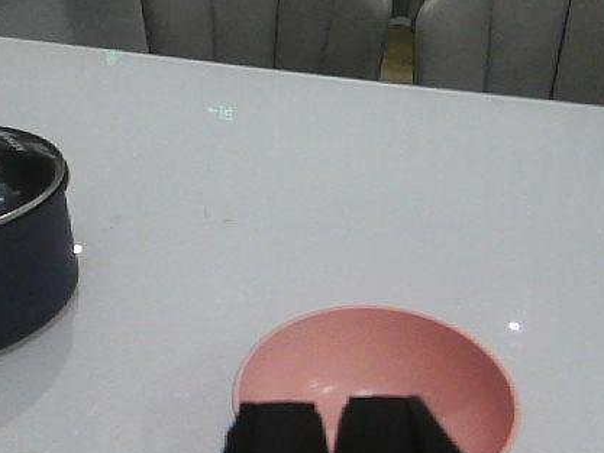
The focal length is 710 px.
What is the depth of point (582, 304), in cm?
50.3
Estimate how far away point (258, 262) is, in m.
0.54
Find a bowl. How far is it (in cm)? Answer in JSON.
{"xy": [329, 355], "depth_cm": 39.7}
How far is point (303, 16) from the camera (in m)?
1.33
